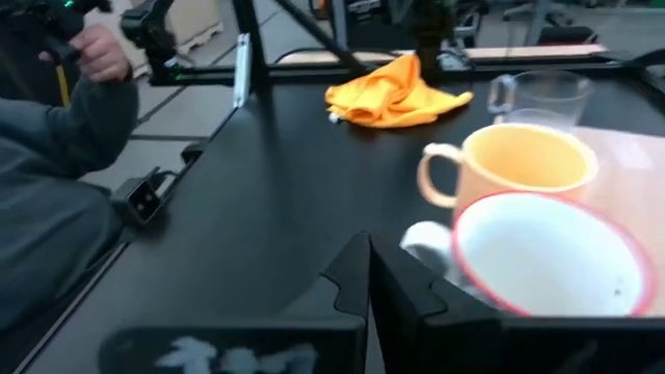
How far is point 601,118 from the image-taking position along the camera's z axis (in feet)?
1.68

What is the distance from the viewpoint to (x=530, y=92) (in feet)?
1.21

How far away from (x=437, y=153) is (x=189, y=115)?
2.60 metres

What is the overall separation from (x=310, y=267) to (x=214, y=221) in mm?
148

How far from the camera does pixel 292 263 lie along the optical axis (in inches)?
14.16

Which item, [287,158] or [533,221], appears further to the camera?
[287,158]

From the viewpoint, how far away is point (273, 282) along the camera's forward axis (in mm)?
343

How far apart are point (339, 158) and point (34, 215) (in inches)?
21.66

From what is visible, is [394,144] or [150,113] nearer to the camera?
[394,144]

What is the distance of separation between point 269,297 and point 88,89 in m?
0.63

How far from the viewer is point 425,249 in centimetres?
18.7

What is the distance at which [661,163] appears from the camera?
0.36 metres

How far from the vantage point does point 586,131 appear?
1.379 feet

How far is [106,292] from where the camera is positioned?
35.0 centimetres

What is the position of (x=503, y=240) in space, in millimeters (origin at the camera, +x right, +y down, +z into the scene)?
(95, 28, 184)

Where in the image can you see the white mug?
[540,255]

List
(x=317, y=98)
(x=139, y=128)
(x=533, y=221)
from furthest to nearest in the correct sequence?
(x=139, y=128), (x=317, y=98), (x=533, y=221)

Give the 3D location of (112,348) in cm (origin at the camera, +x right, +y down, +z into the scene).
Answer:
(-2.2, 1.6, 3.4)
